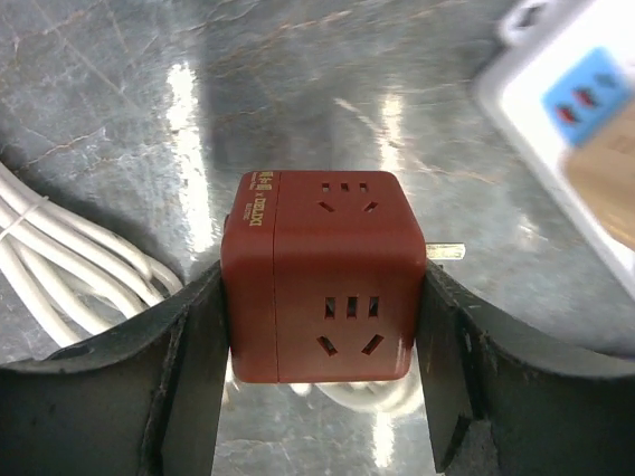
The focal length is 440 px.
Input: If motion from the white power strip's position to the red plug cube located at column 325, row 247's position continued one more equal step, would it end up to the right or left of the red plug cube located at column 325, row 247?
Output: left
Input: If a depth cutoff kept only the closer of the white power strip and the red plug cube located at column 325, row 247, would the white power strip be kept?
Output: no
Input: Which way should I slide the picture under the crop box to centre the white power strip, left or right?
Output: left
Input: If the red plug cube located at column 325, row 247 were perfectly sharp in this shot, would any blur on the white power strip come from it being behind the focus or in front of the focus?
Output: behind the focus
